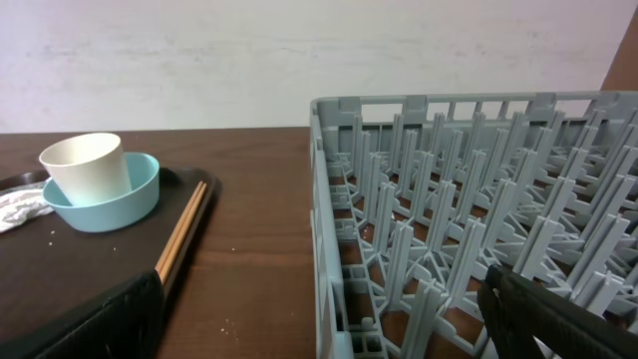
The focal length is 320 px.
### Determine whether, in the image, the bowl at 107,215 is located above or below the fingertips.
Above

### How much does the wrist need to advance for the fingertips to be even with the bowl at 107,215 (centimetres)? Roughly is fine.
22 centimetres

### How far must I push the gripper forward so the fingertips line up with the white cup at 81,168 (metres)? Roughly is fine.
0.22 metres

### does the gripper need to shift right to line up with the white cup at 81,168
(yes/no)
No

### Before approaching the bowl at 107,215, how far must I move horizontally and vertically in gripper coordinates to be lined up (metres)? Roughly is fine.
Left by 0.23 metres / down by 0.11 metres

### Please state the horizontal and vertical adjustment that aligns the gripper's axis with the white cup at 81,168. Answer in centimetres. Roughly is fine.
Left by 23 centimetres / down by 5 centimetres

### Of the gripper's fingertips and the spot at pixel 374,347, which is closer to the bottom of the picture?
The spot at pixel 374,347

